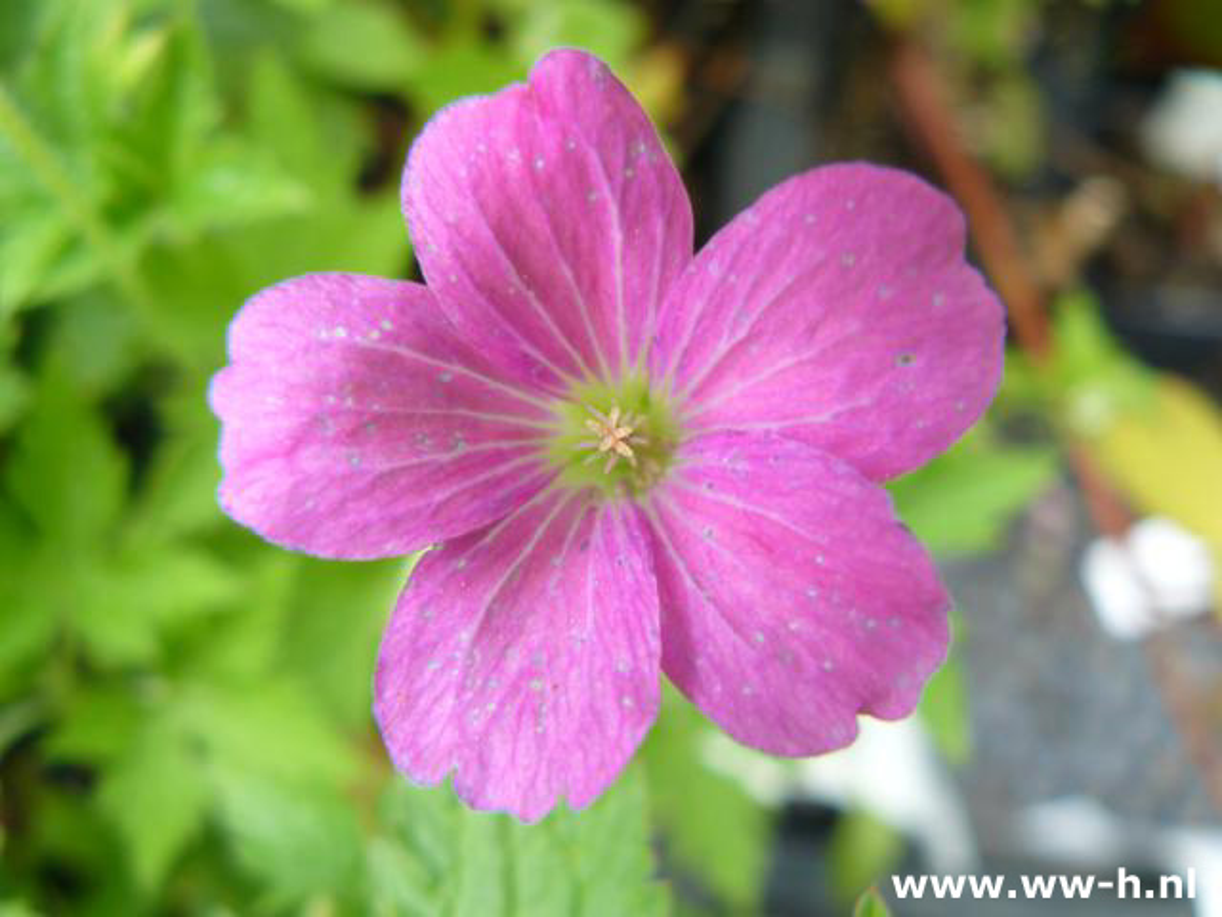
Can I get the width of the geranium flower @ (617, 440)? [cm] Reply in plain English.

Around 3.3 centimetres, I'd say.

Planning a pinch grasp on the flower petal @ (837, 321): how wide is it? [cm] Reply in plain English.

The flower petal @ (837, 321): about 1.2 centimetres.

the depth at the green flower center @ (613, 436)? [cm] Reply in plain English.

Around 8.3 centimetres.

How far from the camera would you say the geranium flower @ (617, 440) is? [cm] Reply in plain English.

It's about 8.3 centimetres away.

